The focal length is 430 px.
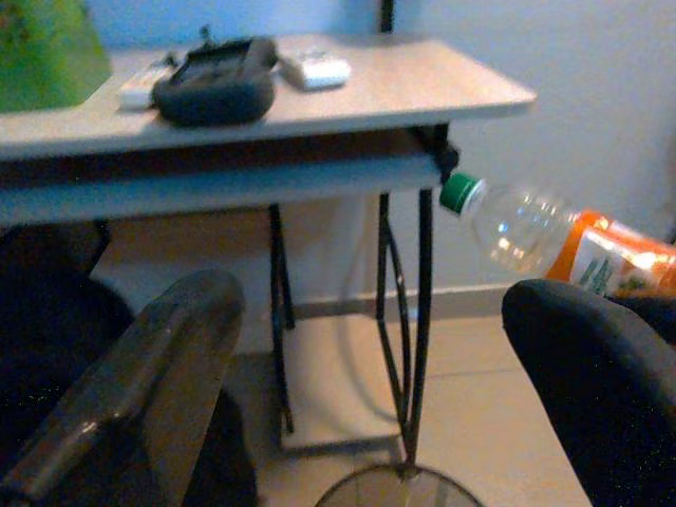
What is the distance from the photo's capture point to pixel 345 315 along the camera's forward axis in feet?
3.459

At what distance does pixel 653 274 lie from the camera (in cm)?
22.4

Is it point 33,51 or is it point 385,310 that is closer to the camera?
point 33,51

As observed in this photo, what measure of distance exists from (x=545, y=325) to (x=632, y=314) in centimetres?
1.6

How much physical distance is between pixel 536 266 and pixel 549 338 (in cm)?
19.2

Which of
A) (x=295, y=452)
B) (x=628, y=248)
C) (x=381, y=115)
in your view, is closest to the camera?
(x=628, y=248)

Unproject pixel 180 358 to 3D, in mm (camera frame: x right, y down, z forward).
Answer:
(-25, 16, 67)

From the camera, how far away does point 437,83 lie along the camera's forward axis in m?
0.401

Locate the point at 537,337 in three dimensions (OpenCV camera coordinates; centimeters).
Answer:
(4.1, 1.8, 9.0)

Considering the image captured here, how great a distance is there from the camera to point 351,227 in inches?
36.20

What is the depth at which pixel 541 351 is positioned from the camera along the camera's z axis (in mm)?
88

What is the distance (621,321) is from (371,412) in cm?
82.3

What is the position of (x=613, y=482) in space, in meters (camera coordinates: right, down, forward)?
(0.043, 0.036, 0.067)

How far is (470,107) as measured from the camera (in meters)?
0.348

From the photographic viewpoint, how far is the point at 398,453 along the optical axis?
0.829 meters

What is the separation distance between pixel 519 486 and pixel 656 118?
0.748 metres

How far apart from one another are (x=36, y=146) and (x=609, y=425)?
414 millimetres

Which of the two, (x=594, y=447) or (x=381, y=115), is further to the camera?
(x=381, y=115)

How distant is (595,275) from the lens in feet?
0.791

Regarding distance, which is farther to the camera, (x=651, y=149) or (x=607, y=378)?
(x=651, y=149)

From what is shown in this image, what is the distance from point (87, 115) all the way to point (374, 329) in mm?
732

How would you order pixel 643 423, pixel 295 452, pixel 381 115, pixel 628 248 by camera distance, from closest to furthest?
1. pixel 643 423
2. pixel 628 248
3. pixel 381 115
4. pixel 295 452

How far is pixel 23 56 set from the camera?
36.3 cm
